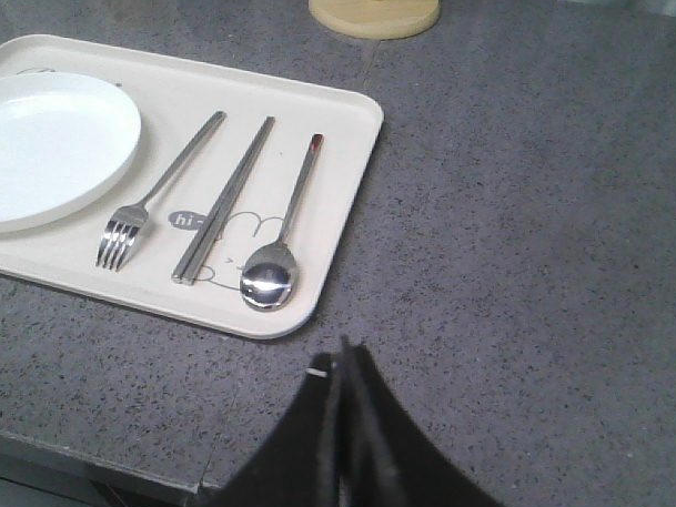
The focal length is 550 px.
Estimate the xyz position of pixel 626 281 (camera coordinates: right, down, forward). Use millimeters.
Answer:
(201, 19, 386)

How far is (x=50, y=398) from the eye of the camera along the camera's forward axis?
1.038 feet

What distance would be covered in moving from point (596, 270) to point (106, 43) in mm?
508

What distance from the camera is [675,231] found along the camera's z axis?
16.46 inches

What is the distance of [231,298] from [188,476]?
0.113 metres

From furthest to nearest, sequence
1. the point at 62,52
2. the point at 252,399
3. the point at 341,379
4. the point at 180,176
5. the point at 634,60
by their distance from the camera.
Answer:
the point at 634,60, the point at 62,52, the point at 180,176, the point at 252,399, the point at 341,379

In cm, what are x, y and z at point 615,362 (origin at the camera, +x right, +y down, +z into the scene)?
(17.2, 6.7, 34.5)

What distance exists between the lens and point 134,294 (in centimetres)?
36.1

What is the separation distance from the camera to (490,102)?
1.702ft

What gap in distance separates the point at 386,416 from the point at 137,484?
0.853 ft

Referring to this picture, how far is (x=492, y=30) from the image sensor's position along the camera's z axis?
23.90 inches

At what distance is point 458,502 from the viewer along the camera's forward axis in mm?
64

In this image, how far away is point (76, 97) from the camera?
1.570ft

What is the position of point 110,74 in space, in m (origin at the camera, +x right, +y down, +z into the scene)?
(-0.216, -0.170, 0.518)

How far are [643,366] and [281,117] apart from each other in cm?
34.0

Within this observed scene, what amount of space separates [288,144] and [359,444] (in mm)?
404

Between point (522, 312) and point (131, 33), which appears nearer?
point (522, 312)

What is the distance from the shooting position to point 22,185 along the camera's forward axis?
41.6 cm

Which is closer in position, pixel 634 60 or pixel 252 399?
pixel 252 399

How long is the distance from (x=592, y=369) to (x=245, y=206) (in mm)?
261

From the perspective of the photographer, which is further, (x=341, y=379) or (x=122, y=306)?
(x=122, y=306)

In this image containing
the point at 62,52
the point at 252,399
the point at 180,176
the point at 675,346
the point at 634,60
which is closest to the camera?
the point at 252,399

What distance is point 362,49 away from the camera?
0.573m
